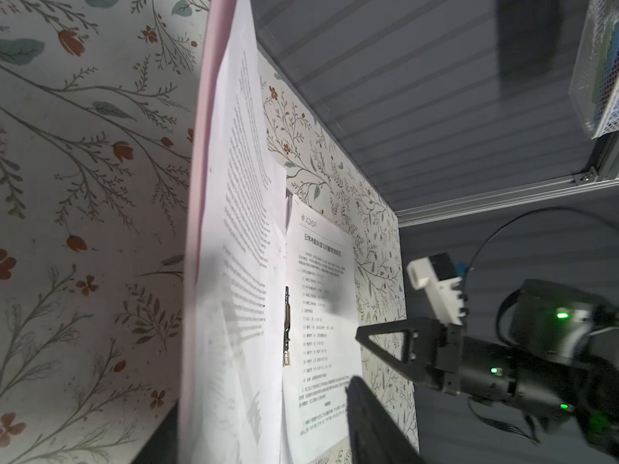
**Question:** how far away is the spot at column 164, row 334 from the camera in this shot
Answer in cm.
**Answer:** About 20.2 centimetres from the camera.

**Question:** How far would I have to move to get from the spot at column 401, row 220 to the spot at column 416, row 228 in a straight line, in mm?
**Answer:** About 49 millimetres.

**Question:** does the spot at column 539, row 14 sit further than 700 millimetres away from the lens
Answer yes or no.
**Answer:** no

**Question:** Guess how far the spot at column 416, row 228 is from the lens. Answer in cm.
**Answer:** It's roughly 94.1 centimetres from the lens.

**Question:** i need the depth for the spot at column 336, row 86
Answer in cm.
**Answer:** 50.5 centimetres, roughly.

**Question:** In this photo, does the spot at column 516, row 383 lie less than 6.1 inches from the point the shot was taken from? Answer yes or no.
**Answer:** no

